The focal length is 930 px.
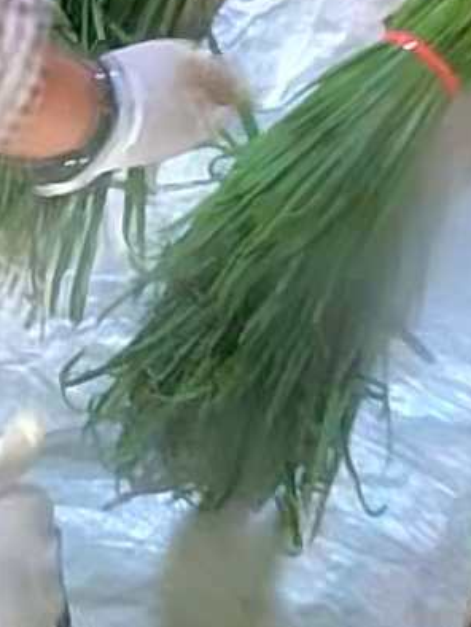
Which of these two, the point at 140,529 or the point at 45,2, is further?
the point at 140,529

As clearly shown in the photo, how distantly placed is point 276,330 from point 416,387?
13.9cm

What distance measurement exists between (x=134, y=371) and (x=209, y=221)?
0.130 meters

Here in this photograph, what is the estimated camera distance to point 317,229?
0.697m

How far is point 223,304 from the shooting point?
2.314 feet

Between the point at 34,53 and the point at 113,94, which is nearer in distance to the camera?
the point at 34,53

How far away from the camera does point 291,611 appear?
702mm

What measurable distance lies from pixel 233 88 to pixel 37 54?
0.656ft

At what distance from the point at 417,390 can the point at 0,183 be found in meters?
0.380

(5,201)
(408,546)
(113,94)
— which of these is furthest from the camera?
(5,201)

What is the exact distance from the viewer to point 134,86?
480mm

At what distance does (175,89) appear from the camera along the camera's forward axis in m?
0.503

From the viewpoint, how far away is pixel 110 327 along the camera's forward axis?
0.767 m

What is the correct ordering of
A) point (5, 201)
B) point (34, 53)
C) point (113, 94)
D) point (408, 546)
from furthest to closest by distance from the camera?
point (5, 201)
point (408, 546)
point (113, 94)
point (34, 53)

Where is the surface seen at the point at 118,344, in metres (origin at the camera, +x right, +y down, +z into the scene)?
(-0.095, 0.025, 0.763)

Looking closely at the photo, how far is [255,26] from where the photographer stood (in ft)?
2.712

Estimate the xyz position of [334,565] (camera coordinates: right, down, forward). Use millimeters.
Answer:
(74, 187, 704)

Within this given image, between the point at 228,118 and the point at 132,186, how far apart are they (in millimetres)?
103

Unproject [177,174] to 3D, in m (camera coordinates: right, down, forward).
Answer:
(-0.050, -0.119, 0.793)

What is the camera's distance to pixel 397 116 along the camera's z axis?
2.413 ft

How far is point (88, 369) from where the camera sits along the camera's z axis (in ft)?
2.470

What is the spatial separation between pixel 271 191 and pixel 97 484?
10.51 inches

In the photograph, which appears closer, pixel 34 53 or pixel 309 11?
pixel 34 53
